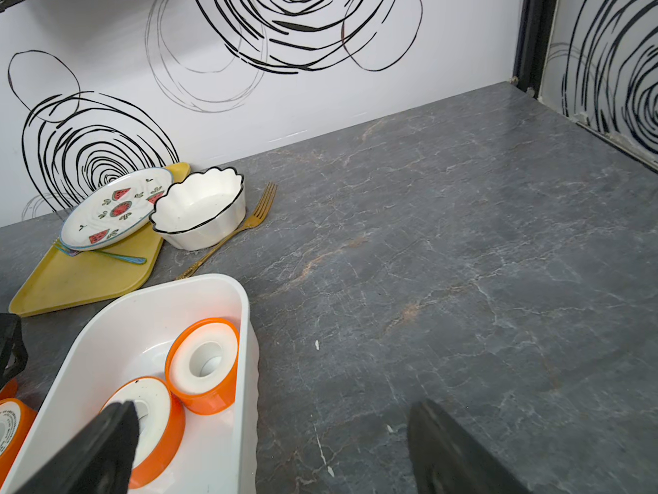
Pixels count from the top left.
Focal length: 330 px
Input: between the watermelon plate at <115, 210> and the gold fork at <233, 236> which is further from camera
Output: the watermelon plate
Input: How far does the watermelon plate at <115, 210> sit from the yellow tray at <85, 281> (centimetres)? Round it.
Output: 15 centimetres
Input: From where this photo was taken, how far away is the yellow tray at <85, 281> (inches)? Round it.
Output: 16 inches
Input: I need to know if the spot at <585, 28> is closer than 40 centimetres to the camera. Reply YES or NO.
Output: NO
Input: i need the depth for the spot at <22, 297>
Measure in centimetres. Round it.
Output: 41 centimetres
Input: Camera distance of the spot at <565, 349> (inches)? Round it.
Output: 11 inches
